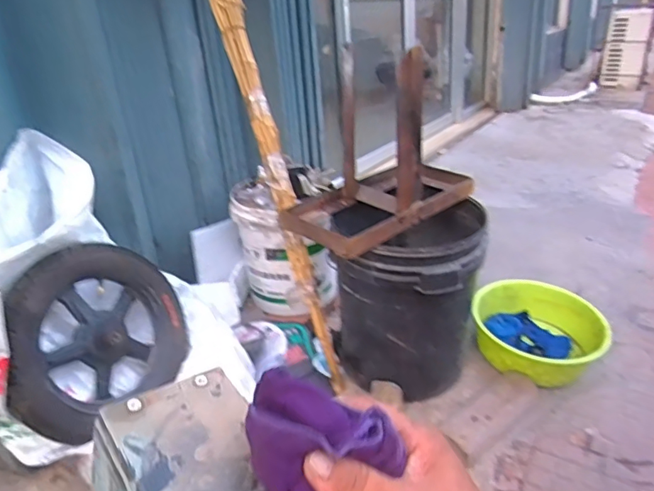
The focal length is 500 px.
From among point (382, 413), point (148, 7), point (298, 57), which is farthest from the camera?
point (298, 57)

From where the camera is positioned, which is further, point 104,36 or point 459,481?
point 104,36

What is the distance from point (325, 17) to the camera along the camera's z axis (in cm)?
225.6

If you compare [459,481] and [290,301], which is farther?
[290,301]

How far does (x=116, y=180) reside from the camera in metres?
1.113

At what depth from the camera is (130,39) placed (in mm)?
1166

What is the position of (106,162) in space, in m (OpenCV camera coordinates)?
(-0.478, -0.181, 1.092)

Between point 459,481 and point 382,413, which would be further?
point 382,413

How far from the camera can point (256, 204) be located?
132.8cm

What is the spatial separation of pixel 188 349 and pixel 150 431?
29.17 inches

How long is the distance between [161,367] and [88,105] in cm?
58.0

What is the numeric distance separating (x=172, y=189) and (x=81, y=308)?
0.483 metres

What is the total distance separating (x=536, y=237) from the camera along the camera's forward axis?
6.452 ft

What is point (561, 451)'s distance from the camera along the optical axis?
3.588 feet

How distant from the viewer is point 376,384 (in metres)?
1.161

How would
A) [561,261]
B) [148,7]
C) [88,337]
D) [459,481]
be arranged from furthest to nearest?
1. [561,261]
2. [148,7]
3. [88,337]
4. [459,481]

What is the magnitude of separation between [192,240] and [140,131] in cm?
31.3

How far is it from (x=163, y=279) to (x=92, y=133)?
13.82 inches

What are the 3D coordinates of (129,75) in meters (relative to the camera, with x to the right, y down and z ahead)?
(-0.463, -0.399, 1.180)

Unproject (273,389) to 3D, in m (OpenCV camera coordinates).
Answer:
(-0.035, 0.095, 0.330)

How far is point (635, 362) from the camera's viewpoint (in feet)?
4.462

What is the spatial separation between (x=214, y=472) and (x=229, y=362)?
0.734 m

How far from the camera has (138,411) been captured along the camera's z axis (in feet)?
1.155
